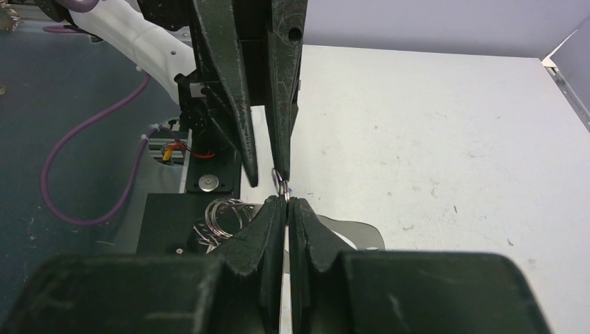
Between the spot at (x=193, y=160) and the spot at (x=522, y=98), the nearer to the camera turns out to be the spot at (x=193, y=160).
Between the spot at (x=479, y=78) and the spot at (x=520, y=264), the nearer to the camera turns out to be the spot at (x=520, y=264).
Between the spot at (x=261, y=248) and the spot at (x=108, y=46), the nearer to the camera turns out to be the spot at (x=261, y=248).
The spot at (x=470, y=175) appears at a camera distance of 528mm.
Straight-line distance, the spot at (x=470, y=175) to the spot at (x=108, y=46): 734mm.
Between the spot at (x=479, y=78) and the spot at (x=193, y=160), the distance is 634mm.
